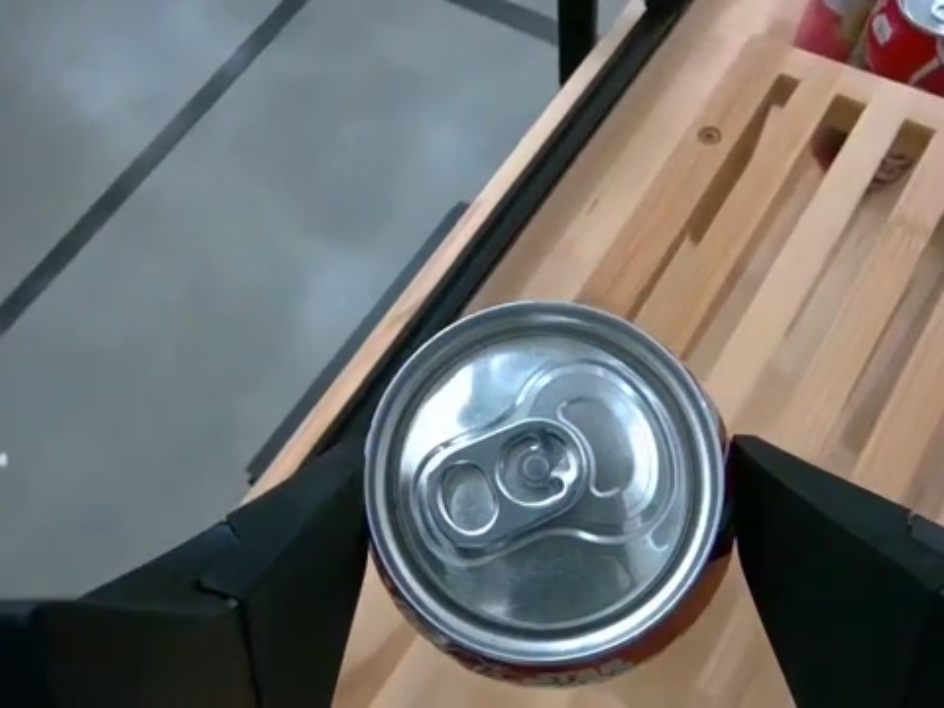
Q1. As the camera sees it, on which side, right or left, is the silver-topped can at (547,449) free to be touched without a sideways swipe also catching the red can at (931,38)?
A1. Left.

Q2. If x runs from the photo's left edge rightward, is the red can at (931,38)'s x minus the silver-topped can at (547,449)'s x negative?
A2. No.

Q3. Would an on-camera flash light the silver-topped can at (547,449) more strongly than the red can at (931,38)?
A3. Yes.

